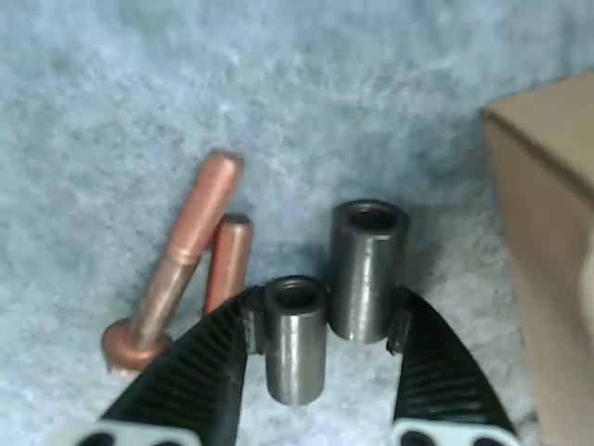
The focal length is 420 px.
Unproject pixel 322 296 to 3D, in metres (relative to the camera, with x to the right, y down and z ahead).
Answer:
(0.004, 0.018, 0.105)

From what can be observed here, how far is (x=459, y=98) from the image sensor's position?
0.09 metres

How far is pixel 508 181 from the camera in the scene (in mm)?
88

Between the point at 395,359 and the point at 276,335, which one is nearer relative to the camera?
the point at 276,335

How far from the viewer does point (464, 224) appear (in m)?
0.11

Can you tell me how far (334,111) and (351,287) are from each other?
0.04 m

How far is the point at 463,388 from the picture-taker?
84 millimetres

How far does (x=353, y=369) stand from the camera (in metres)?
0.14

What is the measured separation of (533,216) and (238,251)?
67mm

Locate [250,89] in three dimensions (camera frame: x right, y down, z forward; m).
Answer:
(-0.013, -0.029, 0.092)

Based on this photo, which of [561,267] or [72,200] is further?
[72,200]

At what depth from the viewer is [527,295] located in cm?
10.2

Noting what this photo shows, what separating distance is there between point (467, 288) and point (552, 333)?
30mm

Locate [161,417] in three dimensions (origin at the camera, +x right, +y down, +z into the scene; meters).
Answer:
(-0.027, 0.037, 0.079)

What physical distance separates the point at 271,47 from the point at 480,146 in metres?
0.05

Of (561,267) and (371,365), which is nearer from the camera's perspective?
(561,267)

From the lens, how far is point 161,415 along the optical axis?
0.08 meters

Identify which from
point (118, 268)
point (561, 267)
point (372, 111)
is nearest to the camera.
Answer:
point (561, 267)

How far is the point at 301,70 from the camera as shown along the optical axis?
90 mm

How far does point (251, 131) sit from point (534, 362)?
0.10 meters

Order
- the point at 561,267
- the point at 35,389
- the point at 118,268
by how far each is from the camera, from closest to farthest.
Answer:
the point at 561,267, the point at 118,268, the point at 35,389

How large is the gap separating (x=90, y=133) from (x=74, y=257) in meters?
0.04

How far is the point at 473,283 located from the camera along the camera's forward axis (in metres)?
0.12
